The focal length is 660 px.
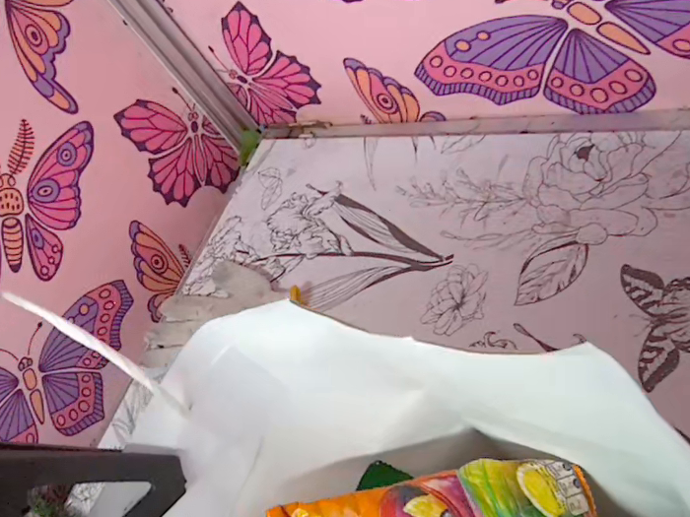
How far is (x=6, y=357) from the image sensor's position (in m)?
0.701

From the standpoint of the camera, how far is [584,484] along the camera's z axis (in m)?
0.299

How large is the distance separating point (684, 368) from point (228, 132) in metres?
0.629

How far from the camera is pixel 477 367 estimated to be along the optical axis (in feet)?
0.904

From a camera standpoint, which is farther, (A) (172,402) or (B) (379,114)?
(B) (379,114)

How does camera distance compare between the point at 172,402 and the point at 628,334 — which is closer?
the point at 172,402

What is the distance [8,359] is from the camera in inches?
27.62

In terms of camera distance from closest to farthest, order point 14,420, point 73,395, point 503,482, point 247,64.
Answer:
1. point 503,482
2. point 14,420
3. point 73,395
4. point 247,64

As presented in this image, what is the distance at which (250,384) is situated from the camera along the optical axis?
0.283m

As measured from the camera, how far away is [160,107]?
2.745 feet

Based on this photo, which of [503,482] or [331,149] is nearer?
[503,482]

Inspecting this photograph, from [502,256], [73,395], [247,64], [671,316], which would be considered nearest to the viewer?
[671,316]

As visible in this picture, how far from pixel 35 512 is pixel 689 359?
1.346ft

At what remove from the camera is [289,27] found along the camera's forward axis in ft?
2.400

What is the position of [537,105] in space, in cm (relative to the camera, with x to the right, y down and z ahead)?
(17.5, -12.9, 66.2)

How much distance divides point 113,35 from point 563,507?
0.698 metres

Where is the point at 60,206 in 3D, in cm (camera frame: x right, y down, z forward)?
(-32.6, -5.3, 74.2)

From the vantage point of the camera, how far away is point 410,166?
70.0cm

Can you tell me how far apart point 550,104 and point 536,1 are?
0.105 metres

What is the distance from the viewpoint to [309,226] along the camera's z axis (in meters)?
0.733

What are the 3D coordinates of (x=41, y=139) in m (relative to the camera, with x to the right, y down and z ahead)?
(-0.334, -0.119, 0.721)

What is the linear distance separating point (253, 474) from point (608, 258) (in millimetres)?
354

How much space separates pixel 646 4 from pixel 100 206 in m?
0.577
